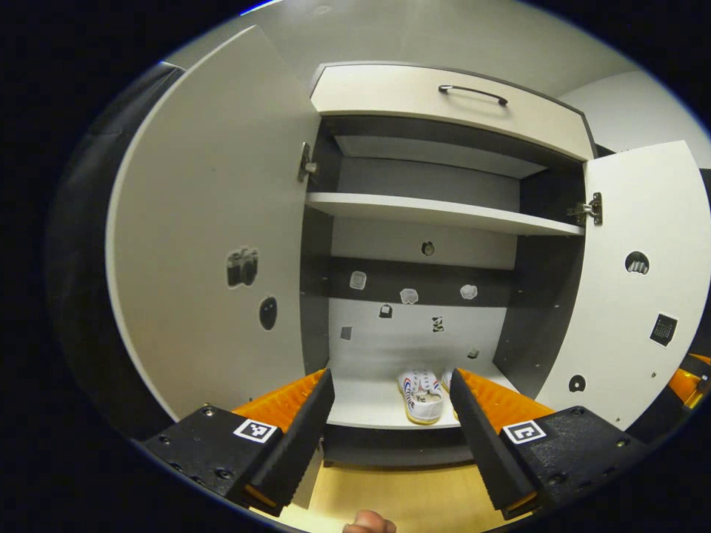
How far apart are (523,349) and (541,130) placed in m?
0.493

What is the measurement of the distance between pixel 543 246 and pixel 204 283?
539 mm

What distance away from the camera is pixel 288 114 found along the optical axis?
17.5 centimetres

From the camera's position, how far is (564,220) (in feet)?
0.964

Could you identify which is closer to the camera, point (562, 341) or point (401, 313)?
point (562, 341)

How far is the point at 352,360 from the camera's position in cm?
57.9

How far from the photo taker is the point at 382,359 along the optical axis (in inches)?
22.80

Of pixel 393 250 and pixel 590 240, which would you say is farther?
pixel 393 250

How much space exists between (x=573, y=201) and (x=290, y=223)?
0.443 m

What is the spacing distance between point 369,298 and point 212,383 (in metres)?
0.479

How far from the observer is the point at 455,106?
0.751 ft

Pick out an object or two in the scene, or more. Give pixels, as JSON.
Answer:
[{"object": "shoe cabinet", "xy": [439, 215]}]

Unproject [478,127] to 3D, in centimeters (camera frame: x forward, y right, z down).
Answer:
(23.9, 15.8, -22.0)

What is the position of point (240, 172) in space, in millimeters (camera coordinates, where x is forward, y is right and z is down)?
(139, -83, -73)

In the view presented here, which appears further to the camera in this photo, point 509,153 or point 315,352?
point 315,352

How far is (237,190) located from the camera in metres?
0.141

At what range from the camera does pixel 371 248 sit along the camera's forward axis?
0.556 metres

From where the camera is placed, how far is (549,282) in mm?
343
